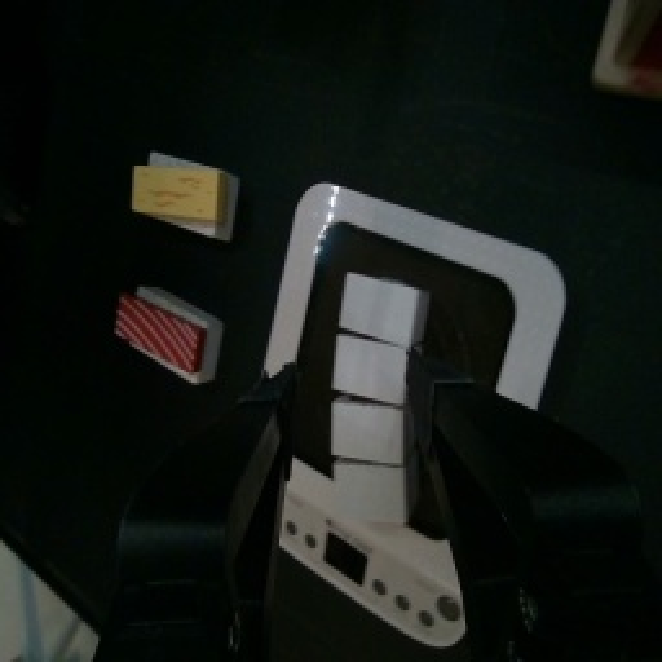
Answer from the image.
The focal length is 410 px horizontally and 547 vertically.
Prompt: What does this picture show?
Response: It shows a gripper above a white-framed appliance holding white blocks, with two toy sushi-like pieces beside it on a dark surface.

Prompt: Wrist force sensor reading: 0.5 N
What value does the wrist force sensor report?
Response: The wrist force sensor reports 0.5 N.

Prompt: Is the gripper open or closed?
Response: The gripper is open.

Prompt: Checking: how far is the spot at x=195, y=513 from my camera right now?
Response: 7.3 centimeters

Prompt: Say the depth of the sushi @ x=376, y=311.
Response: 20.5 centimeters

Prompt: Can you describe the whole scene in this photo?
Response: A dark gripper reaches over a white appliance with a black top, which has a row of white blocks on it. To the left, on a dark surface, are two toy sushi-like pieces, one with a yellow top and one with a red and white striped top. The lighting is dim, and part of another object shows in the top right corner.

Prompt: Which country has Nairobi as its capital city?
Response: Nairobi is the capital of Kenya.

